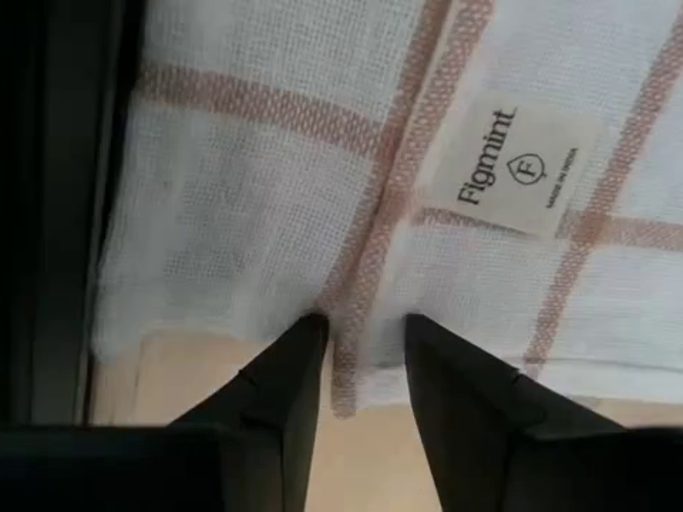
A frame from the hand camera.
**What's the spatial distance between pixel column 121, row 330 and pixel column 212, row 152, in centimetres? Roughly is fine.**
4 centimetres.

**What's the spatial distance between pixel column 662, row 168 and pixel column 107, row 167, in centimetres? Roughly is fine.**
11 centimetres.

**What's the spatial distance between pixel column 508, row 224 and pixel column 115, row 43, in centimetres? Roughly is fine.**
8 centimetres.

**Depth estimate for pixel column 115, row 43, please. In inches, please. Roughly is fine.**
3 inches.

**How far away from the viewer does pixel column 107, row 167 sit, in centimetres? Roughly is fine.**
8 centimetres.

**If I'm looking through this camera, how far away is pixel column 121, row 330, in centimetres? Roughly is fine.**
9 centimetres.

